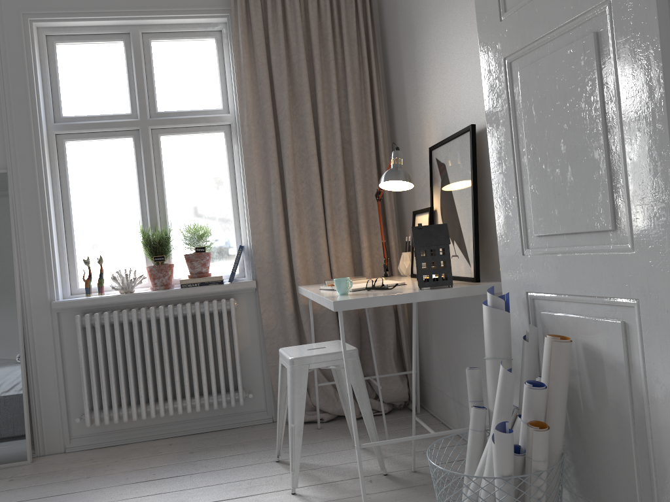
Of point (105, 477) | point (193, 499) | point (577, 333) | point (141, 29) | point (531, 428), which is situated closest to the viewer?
point (531, 428)

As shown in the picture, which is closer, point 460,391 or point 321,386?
point 460,391

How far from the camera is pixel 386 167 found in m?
3.35

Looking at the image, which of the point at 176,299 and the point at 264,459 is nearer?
the point at 264,459

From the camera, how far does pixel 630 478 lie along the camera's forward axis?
1452 millimetres

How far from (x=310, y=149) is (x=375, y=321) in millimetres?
1040

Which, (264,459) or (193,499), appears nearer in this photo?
(193,499)

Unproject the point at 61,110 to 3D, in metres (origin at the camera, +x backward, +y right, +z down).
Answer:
(-3.28, -1.54, -0.78)

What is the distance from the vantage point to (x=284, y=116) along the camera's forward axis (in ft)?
10.6

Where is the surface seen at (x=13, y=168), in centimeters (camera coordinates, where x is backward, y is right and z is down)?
(-311, -172, -43)

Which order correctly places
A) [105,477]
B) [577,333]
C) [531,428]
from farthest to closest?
[105,477] → [577,333] → [531,428]

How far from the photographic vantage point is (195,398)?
3160 millimetres

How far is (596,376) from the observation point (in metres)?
1.53

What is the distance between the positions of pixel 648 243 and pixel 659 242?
3cm

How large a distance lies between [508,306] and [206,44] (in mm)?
2514

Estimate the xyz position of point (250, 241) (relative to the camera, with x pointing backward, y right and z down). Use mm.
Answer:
(-3354, -486, -43)

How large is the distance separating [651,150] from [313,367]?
1.53m

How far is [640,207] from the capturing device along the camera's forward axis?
1.35m

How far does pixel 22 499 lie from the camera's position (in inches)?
99.7

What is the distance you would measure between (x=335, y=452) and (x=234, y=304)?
980mm

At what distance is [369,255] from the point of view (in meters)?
3.27

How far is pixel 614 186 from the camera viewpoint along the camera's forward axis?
1424 mm

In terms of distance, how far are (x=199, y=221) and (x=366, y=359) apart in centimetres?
127
